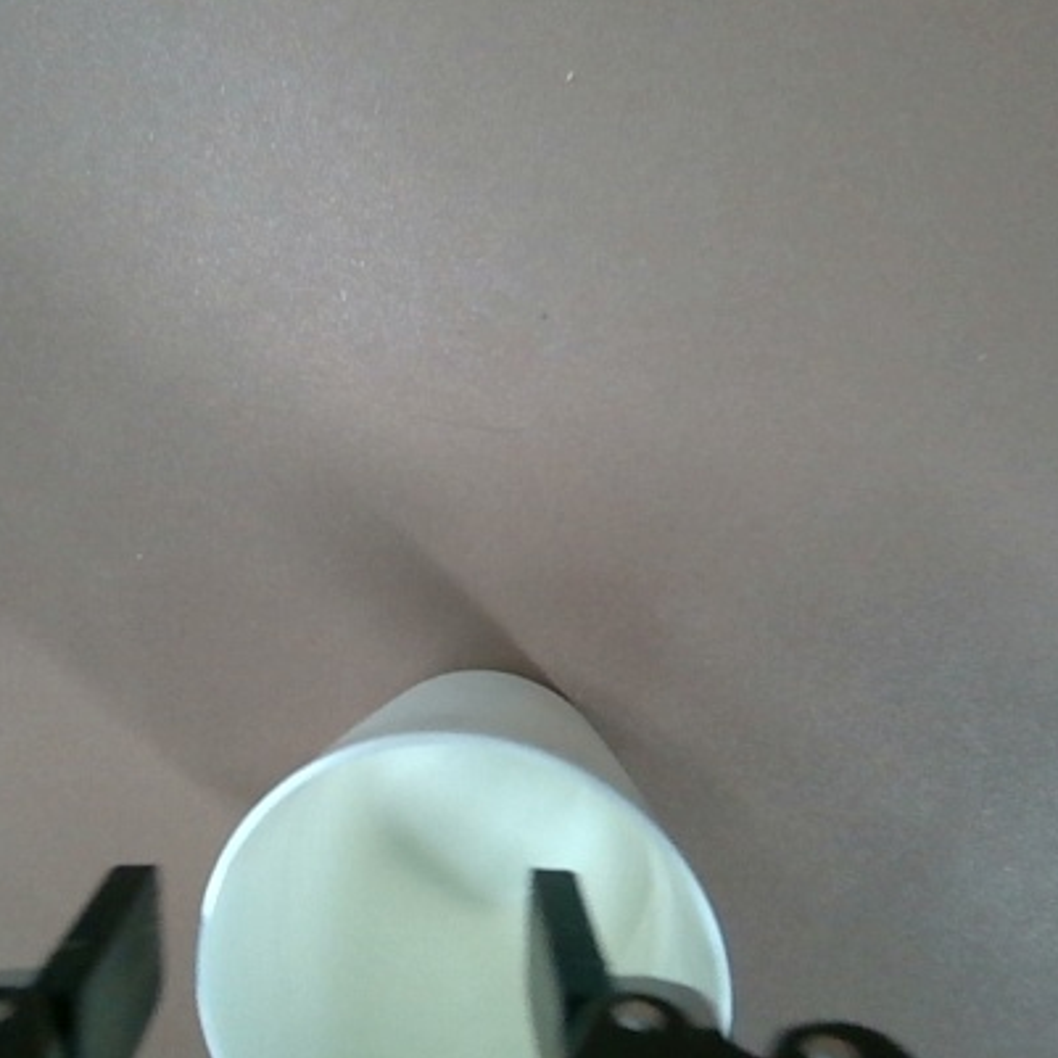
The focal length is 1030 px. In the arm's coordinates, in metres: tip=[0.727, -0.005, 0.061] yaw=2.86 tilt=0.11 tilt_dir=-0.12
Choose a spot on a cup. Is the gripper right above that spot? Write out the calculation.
Cup: at (362, 1009)
Spot straight below the gripper: (390, 811)
Offset right in the picture ≈ 0.000 m
Offset up in the picture ≈ -0.022 m
Picture right, in the arm's axes = (cos(yaw), sin(yaw)) = (cos(2.86), sin(2.86)) = (-0.961, 0.278)
Picture up, in the arm's axes = (-sin(yaw), cos(yaw)) = (-0.278, -0.961)
Move = offset right × picture right + offset up × picture up = 0.000 × (-0.961, 0.278) + (-0.022) × (-0.278, -0.961) = (0.006, 0.021) m
New position = tip + move = (0.727, -0.005) + (0.006, 0.021) = (0.733, 0.016) m
Length of the move = √(0.006² + 0.021²) = 0.022 m
Lined up (within 0.02 m)? 0.022 ≥ 0.02, so no
